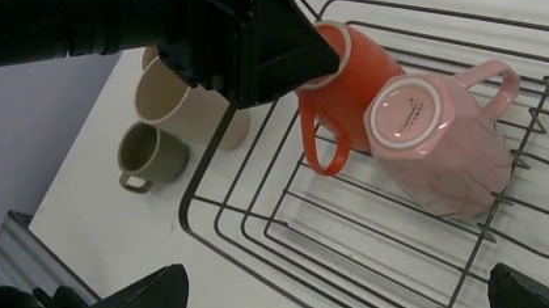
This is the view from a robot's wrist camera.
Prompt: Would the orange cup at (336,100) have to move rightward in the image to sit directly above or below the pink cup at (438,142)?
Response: yes

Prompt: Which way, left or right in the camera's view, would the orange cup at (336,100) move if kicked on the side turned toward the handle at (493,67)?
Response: left

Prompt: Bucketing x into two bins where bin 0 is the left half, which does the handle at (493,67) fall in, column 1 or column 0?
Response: column 1

